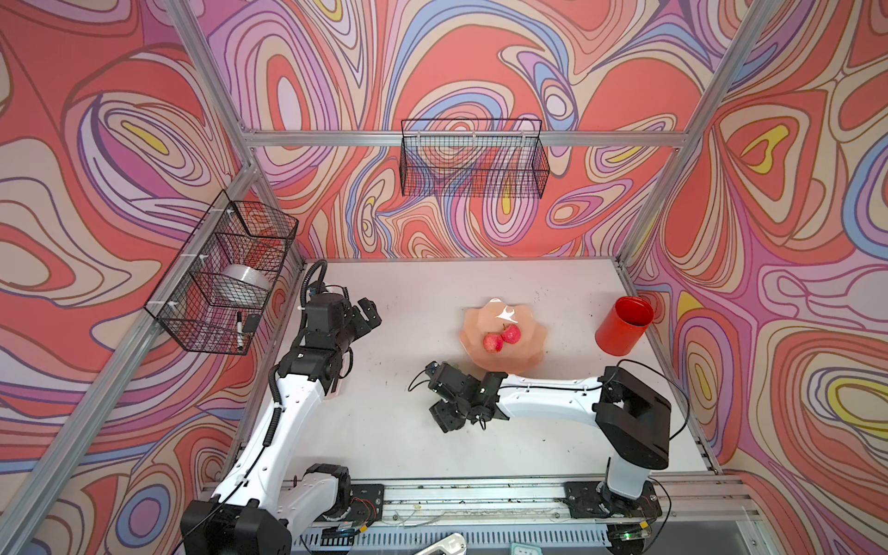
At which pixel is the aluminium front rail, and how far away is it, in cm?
(697, 499), 77.3 cm
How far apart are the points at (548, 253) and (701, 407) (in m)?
0.66
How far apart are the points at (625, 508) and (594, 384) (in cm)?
33.0
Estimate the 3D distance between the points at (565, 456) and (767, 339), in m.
0.50
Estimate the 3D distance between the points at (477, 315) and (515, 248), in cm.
34.9
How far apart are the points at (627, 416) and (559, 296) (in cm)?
71.3
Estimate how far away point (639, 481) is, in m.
0.58
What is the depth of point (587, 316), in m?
1.09
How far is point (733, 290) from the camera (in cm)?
79.0
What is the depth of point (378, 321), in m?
0.73
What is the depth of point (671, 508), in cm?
68.2
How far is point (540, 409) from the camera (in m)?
0.55
